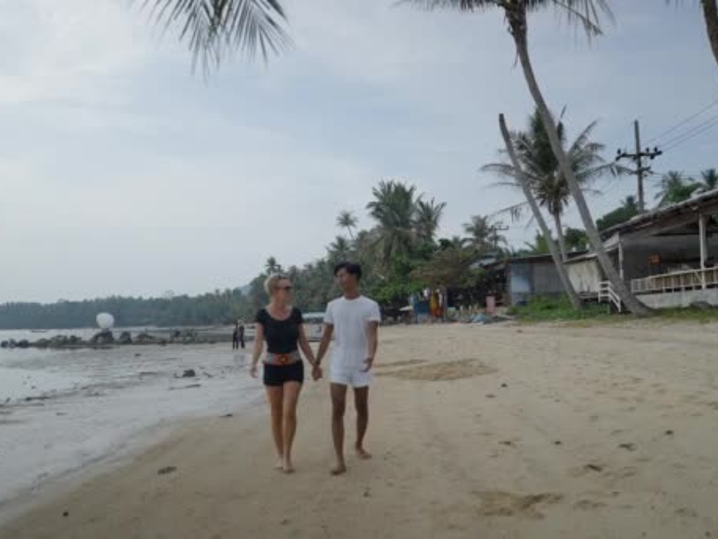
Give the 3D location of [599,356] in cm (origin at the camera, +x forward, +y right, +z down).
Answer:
(941, 372, 136)

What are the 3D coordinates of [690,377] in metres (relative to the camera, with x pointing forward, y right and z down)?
(6.73, 3.65, 1.19)

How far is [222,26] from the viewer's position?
9.67 ft

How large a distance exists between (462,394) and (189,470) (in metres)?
3.68

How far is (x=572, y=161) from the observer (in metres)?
28.3

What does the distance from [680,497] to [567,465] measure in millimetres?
839

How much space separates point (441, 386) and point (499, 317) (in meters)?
20.2

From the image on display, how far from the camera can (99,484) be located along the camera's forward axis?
4.72 metres

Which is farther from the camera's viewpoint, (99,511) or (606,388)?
(606,388)

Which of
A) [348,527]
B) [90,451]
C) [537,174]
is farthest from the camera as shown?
[537,174]

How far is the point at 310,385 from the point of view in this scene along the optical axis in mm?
10933

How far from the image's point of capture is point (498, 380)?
8.27 m

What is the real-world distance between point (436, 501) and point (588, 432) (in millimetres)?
1860

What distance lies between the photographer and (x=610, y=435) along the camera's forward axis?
15.1 feet

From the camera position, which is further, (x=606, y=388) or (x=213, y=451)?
(x=606, y=388)

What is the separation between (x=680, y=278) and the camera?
18.9m

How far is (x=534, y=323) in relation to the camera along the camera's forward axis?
829 inches

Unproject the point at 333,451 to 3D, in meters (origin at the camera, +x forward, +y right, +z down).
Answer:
(5.10, -0.22, 1.56)

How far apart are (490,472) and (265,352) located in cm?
191

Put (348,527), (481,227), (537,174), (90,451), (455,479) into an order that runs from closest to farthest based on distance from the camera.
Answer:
(348,527), (455,479), (90,451), (537,174), (481,227)

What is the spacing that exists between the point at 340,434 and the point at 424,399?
120 inches

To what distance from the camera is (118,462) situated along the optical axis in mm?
5671

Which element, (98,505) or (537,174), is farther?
(537,174)
